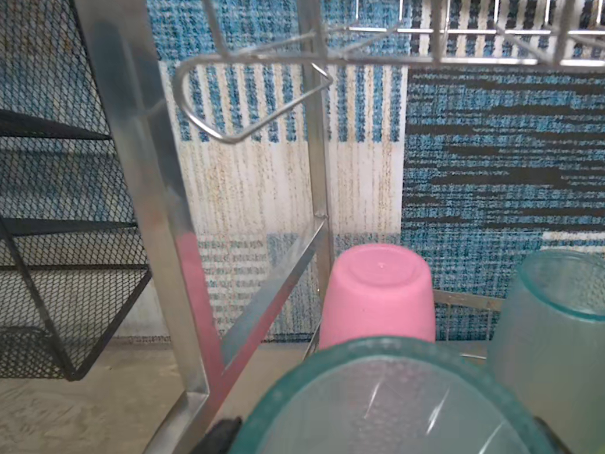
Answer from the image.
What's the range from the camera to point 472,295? about 0.381 m
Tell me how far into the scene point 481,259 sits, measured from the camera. about 0.369 m
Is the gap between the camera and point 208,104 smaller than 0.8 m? yes
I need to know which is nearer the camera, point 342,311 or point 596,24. point 342,311
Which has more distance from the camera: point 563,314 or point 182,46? point 182,46
